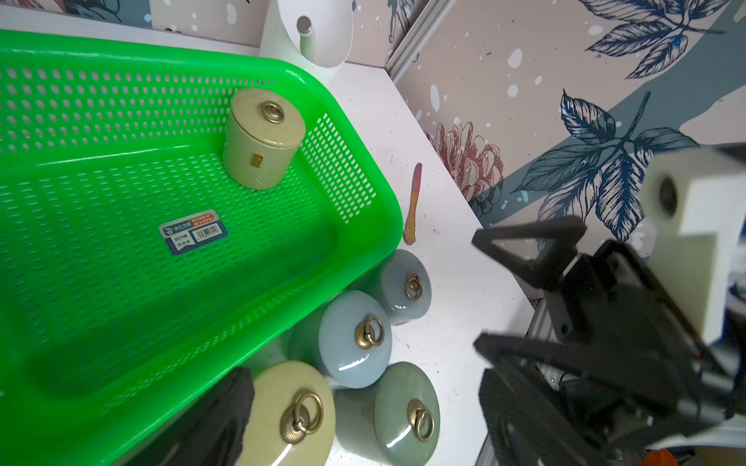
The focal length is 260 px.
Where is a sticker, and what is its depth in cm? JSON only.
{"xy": [195, 230], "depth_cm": 28.2}
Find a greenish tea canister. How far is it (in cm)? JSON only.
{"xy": [387, 414], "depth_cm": 22.7}
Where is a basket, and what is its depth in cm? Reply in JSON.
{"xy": [128, 322], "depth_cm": 22.3}
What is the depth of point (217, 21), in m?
0.421
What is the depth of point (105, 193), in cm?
25.1
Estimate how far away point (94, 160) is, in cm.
25.4
